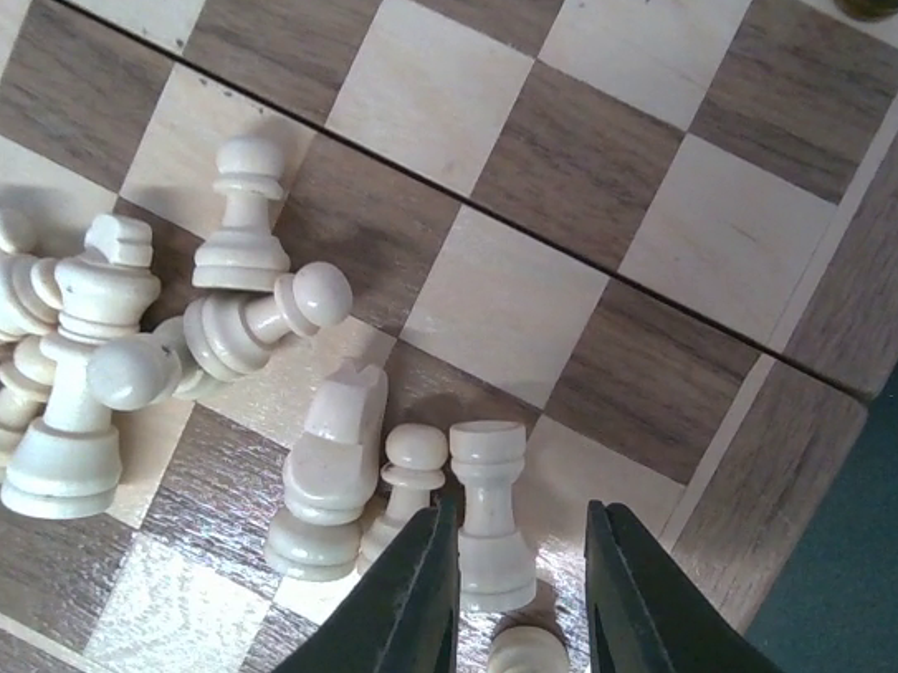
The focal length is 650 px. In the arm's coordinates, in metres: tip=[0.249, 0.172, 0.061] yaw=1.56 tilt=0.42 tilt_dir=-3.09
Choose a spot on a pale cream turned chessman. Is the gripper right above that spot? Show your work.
Pale cream turned chessman: pixel (63, 473)
Going straight down, the gripper lands at: (524, 489)
Offset right in the picture ~ -0.081 m
Offset up in the picture ~ 0.005 m
Picture right, in the arm's axes = (cos(yaw), sin(yaw)) = (cos(1.56), sin(1.56)) = (0.011, 1.000)
Picture up, in the arm's axes = (-sin(yaw), cos(yaw)) = (-1.000, 0.011)
Move = offset right * picture right + offset up * picture up = -0.081 * (0.011, 1.000) + 0.005 * (-1.000, 0.011) = (-0.006, -0.081) m
Target = tip + move = (0.249, 0.172) + (-0.006, -0.081) = (0.243, 0.091) m
Length of the move = sqrt((-0.006)**2 + (-0.081)**2) = 0.081 m
Lined up (within 0.02 m)? 0.081 >= 0.02, so no
